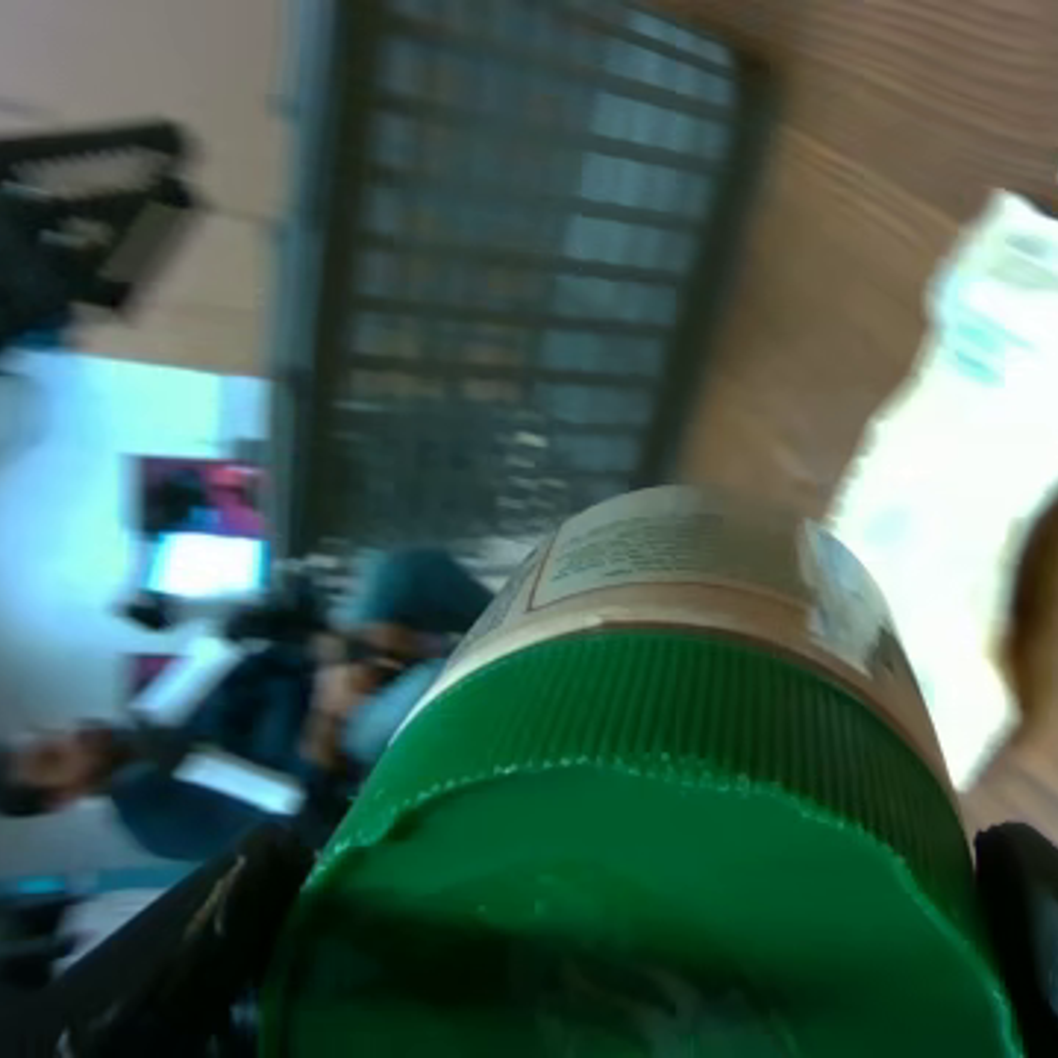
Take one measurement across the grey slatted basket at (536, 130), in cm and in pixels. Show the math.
Actual size ≈ 27.9 cm
Edge pixels: (279, 272), (725, 285)
Apparent size = √((725 - 279)² + (285 - 272)²) = 446 px
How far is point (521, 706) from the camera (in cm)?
8.0
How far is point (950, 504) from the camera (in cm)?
40.7
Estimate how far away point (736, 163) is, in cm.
59.6
